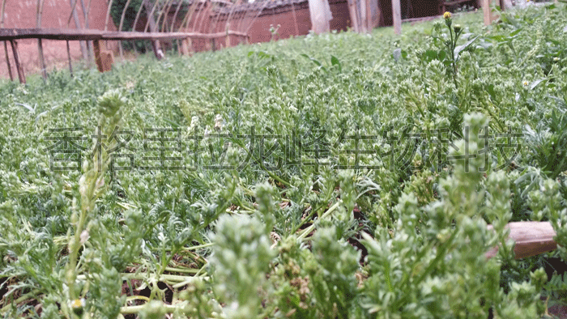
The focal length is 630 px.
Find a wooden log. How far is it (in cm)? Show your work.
Position in the image: (529, 239)
Edges: (486, 253), (555, 234)
Size in the image = sqrt((555 - 486)^2 + (253 - 234)^2) = 72 px
Actual size: about 11.0 cm
Depth = focal length * actual size / size in the image = 630 * 11.0 / 72 = 96.2 cm
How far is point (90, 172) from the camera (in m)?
1.00
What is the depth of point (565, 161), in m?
1.08
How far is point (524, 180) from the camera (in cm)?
104.9
